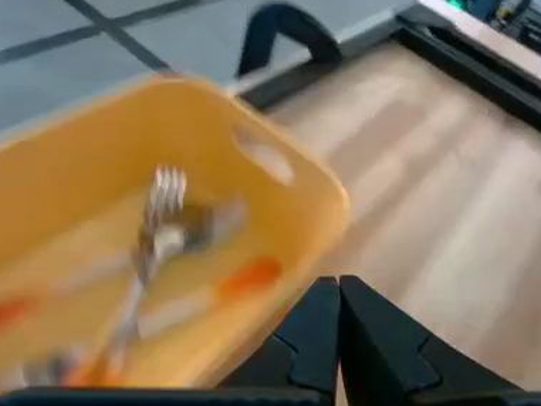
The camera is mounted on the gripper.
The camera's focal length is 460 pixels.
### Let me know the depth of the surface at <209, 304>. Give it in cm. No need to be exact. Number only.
27

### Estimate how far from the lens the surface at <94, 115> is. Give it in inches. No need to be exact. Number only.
10

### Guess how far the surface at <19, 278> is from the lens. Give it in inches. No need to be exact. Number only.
10

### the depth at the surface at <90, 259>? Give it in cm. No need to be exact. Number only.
27

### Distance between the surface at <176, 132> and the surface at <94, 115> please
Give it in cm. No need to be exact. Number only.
6

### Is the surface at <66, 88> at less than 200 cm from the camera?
yep

